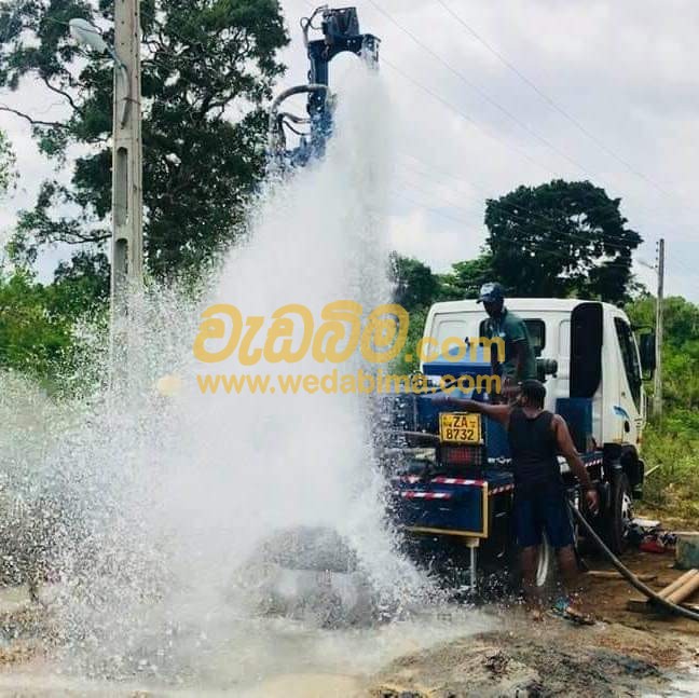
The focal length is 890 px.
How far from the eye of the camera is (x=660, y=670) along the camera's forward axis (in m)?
5.62

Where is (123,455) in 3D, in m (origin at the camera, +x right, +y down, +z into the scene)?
(-1.87, 0.88, 7.34)

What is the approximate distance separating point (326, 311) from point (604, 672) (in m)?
3.74

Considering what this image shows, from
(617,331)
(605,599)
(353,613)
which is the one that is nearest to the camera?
(353,613)

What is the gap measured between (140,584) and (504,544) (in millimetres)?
2800

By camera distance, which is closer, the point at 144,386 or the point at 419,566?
the point at 419,566

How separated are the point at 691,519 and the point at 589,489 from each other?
19.1 ft

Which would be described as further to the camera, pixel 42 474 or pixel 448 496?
pixel 42 474

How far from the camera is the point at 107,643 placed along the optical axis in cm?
553

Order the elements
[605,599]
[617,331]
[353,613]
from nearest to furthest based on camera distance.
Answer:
[353,613], [605,599], [617,331]

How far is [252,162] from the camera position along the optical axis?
19719mm

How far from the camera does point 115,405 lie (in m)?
8.59

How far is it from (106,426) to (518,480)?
3.74 m

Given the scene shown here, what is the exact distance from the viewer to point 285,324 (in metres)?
7.95

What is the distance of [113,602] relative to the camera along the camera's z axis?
19.8 feet

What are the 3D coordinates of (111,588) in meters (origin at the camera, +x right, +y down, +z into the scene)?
(-1.65, 1.66, 6.15)

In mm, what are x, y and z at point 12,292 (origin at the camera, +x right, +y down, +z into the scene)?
(-5791, -964, 15266)

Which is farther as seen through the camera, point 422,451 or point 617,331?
point 617,331

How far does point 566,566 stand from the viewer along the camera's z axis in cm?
697

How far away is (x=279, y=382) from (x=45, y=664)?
3.01 metres

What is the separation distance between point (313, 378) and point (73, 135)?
14050 millimetres

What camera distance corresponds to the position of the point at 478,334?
29.3 feet

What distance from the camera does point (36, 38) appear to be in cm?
1930
